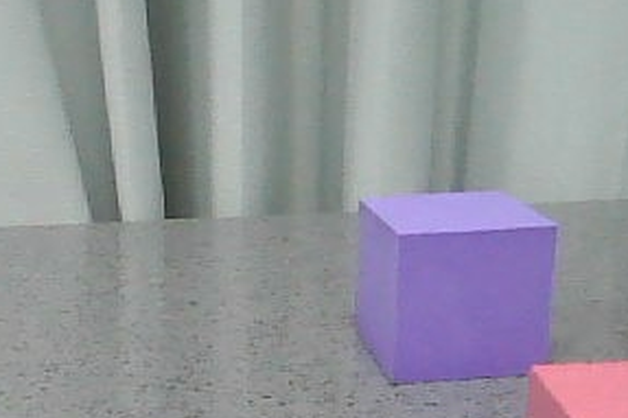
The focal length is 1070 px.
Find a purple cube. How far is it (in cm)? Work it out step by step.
Location: (454, 294)
Endpoints: (359, 287), (552, 287)
Size in the image = 552 - 359 = 193 px
True size ≈ 7.8 cm
Depth = focal length × true size / size in the image = 1070 × 7.8 / 193 = 43.2 cm
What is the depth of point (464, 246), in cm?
39.5
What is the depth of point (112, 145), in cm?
64.8
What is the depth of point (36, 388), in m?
0.42
